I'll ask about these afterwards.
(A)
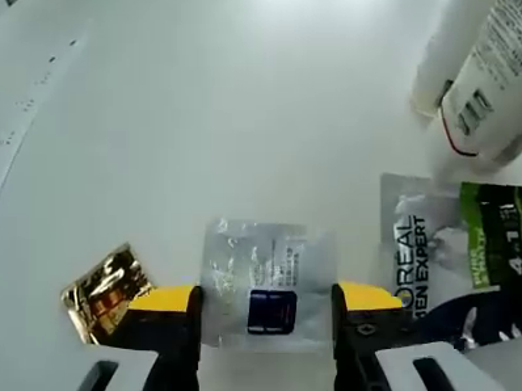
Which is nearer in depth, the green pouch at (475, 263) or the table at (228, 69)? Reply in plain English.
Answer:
Out of the green pouch at (475, 263) and the table at (228, 69), closest to the camera is the green pouch.
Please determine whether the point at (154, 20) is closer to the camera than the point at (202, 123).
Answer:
no
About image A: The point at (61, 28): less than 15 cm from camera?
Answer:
no
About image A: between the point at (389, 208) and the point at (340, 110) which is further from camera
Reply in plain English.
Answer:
Of the point at (389, 208) and the point at (340, 110), the camera is farther from the point at (340, 110).
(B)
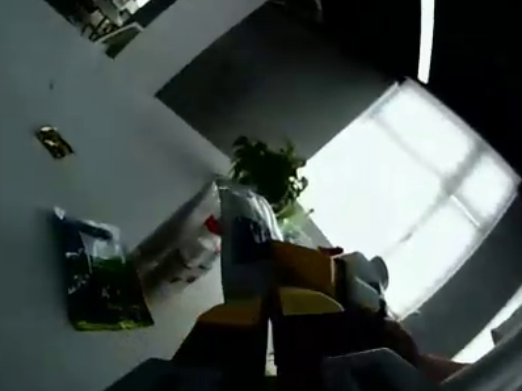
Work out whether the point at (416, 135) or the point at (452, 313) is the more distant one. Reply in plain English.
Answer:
As for the point at (416, 135) and the point at (452, 313), the farther away is the point at (416, 135).
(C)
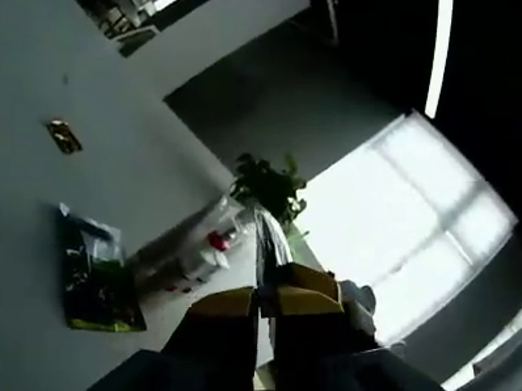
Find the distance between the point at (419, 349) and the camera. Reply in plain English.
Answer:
In camera coordinates, the point at (419, 349) has a depth of 183.1 cm.
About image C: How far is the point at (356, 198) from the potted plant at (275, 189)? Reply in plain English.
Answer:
Measured point to point, the point at (356, 198) and the potted plant at (275, 189) are 168.9 cm apart.
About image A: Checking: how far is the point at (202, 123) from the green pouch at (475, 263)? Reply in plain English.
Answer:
A straight line from the point at (202, 123) to the green pouch at (475, 263) would be 20.8 cm long.
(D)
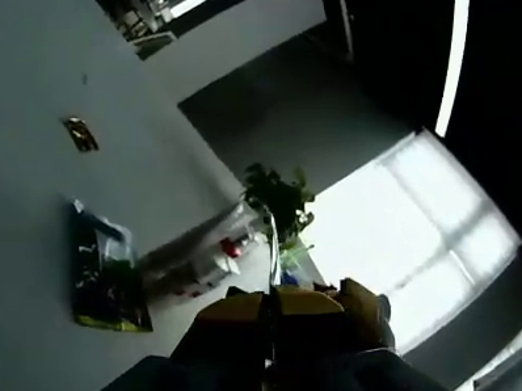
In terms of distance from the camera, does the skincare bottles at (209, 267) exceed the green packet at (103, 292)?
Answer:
yes
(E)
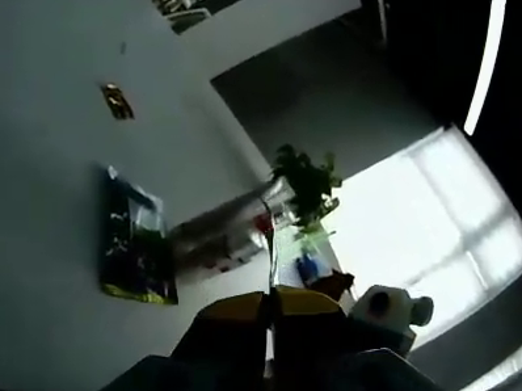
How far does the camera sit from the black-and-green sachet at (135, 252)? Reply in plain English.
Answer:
The black-and-green sachet at (135, 252) sits 29.4 cm from the camera.
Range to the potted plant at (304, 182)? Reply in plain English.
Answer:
From the lens, the potted plant at (304, 182) is about 113.7 cm away.
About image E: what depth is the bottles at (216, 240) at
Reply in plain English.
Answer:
The camera sees the bottles at (216, 240) at a depth of 35.6 cm.
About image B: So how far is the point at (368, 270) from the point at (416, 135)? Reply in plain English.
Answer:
Measured in 3D, the distance from the point at (368, 270) to the point at (416, 135) is 267.6 cm.
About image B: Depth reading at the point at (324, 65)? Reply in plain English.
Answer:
Looking through the camera, the point at (324, 65) is about 295.2 cm away.
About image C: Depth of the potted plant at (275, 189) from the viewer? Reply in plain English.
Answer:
The range from the camera to the potted plant at (275, 189) is 114.9 cm.
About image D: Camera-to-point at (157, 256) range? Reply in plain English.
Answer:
Along the camera's viewing axis, the point at (157, 256) is 36.2 cm out.
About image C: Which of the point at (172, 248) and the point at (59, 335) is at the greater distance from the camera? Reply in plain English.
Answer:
For the point at (172, 248) versus the point at (59, 335), the deeper object is the point at (172, 248).
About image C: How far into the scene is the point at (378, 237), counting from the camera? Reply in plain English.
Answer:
Relative to the camera, the point at (378, 237) sits at a depth of 238.9 cm.
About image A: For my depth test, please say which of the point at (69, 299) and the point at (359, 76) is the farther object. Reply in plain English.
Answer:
Of the pair the point at (69, 299) and the point at (359, 76), the one farther out is the point at (359, 76).
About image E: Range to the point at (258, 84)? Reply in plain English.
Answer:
The point at (258, 84) lies at roughly 349.8 cm from the camera.
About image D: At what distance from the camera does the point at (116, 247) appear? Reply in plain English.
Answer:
Looking through the camera, the point at (116, 247) is about 33.5 cm away.
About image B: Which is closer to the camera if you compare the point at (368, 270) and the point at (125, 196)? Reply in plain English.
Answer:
Of the two, the point at (368, 270) and the point at (125, 196), the one nearest the camera is the point at (368, 270).
